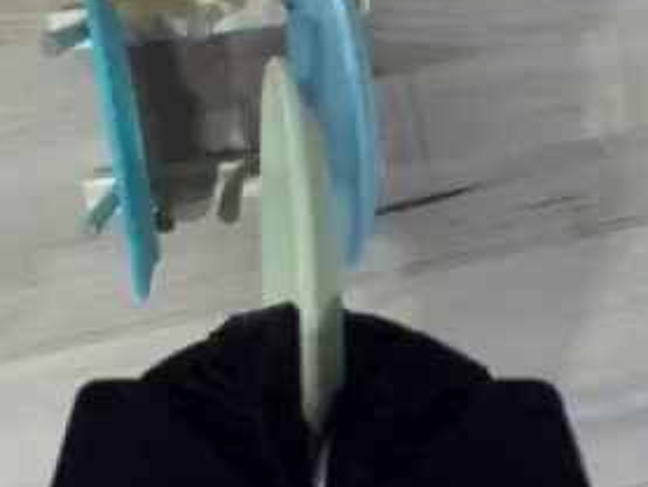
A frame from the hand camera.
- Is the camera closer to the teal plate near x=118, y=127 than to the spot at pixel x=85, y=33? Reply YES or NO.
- YES
